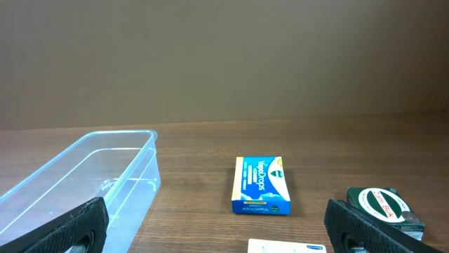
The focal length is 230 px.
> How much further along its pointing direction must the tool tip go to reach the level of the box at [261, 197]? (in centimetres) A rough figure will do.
About 18 cm along the axis.
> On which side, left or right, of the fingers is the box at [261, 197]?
Hmm, right.
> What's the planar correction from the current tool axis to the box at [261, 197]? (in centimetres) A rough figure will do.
Shift 5 cm to the right and 15 cm down.
